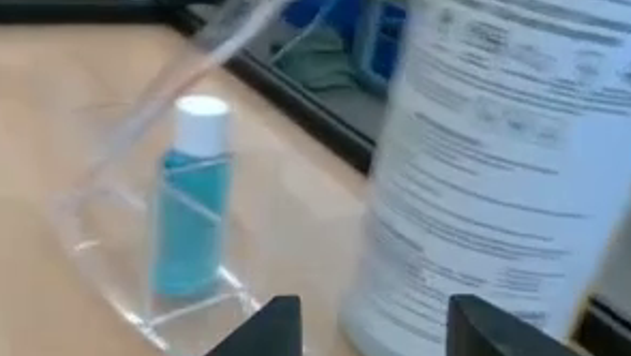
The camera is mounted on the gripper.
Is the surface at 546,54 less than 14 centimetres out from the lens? No
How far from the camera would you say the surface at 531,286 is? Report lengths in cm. 26
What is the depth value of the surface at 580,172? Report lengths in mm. 242
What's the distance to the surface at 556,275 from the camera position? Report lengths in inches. 10
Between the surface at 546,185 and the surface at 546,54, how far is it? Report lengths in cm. 5
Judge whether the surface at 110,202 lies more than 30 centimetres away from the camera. Yes
